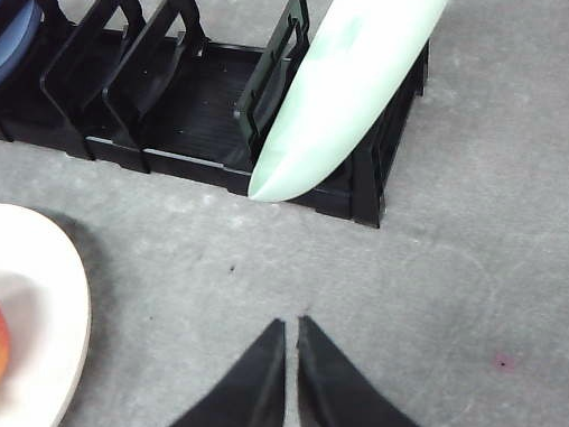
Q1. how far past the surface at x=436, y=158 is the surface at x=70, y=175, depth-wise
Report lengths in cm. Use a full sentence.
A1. The surface at x=70, y=175 sits deeper in the scene than the surface at x=436, y=158, by 5.8 cm.

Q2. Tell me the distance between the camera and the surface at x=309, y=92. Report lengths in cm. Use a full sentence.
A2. Seen from the camera, the surface at x=309, y=92 lies at a depth of 31.8 cm.

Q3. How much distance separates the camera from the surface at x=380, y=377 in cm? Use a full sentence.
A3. Relative to the camera, the surface at x=380, y=377 sits at a depth of 26.2 cm.

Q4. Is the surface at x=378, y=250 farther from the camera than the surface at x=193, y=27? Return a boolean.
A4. False

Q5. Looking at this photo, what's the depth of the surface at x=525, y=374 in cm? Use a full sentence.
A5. The surface at x=525, y=374 appears at a camera distance of 24.8 cm.

